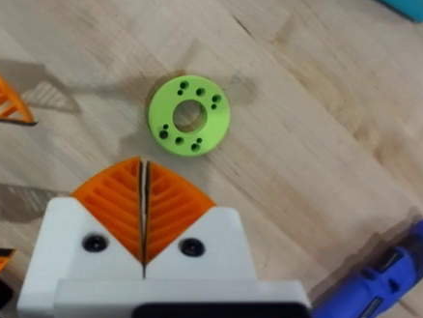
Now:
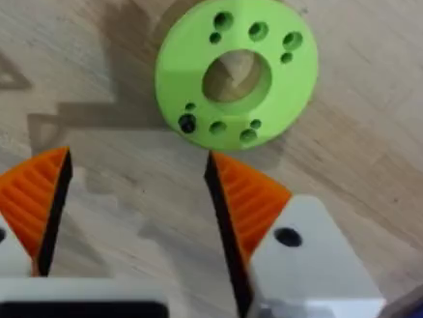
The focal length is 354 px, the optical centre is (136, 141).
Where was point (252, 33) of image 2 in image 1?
[198, 93]
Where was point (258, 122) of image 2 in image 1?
[200, 139]
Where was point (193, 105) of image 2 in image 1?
[167, 126]
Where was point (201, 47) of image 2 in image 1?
[173, 96]
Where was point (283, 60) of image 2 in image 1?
[212, 107]
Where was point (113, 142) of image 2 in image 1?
[120, 149]
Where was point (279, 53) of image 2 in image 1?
[210, 104]
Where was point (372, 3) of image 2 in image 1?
[255, 89]
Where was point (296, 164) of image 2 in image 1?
[224, 176]
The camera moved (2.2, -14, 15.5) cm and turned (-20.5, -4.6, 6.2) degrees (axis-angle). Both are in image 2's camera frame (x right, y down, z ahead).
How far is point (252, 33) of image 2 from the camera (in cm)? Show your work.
In image 1: (198, 93)
Lens distortion: small
Corrected for the turn = (198, 93) rotated by (20.5, 4.6, -6.2) degrees = (224, -61)
Disparity in y = -61 - 33 = -94 px
Pixels from centre = -61 - 141 = -202 px
Depth = (focal length * move down - pixels from centre * move ahead) / disparity = (354 * (-14) - (-202) * 15.5) / (-94) = (-4956 - (-3131)) / (-94) = -1825 / (-94) = 19.4 cm
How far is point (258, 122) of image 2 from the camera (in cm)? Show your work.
In image 1: (200, 139)
Lens distortion: small
Corrected for the turn = (200, 139) rotated by (20.5, 4.6, -6.2) degrees = (228, -4)
Disparity in y = -4 - 122 = -126 px
Pixels from centre = -4 - 141 = -145 px
Depth = (focal length * move down - pixels from centre * move ahead) / disparity = (354 * (-14) - (-145) * 15.5) / (-126) = (-4956 - (-2247.5)) / (-126) = -2708.5 / (-126) = 21.5 cm
